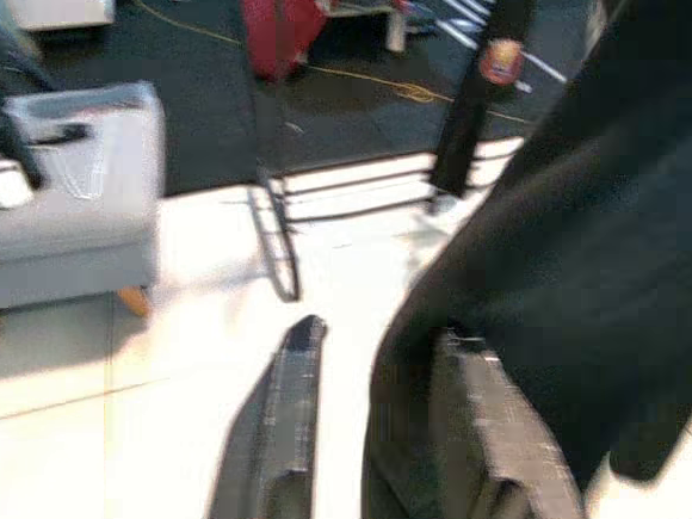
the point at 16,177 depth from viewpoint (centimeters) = 85
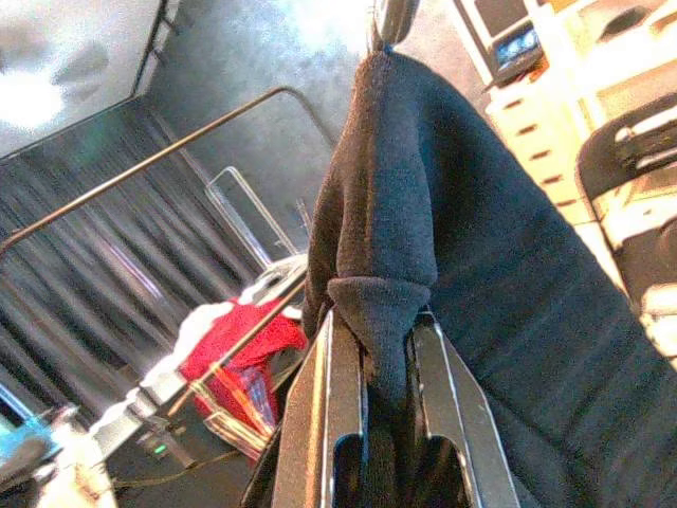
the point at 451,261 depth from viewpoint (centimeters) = 10
